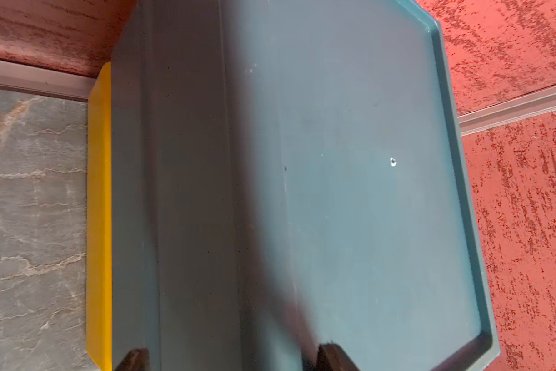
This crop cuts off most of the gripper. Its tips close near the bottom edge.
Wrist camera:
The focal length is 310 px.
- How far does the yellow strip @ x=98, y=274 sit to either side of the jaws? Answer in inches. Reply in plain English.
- For the fingers to line up with the yellow strip @ x=98, y=274, the hand should shift 3.7 inches to the left.
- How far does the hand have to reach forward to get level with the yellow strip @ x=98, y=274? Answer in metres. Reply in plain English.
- In the pointing direction, the distance still to close between the jaws and the yellow strip @ x=98, y=274 is 0.105 metres.
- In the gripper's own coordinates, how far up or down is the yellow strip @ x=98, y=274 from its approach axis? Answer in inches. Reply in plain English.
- The TCP, moving up or down in the end effector's frame to center on the yellow strip @ x=98, y=274, needs to go 2.4 inches down.
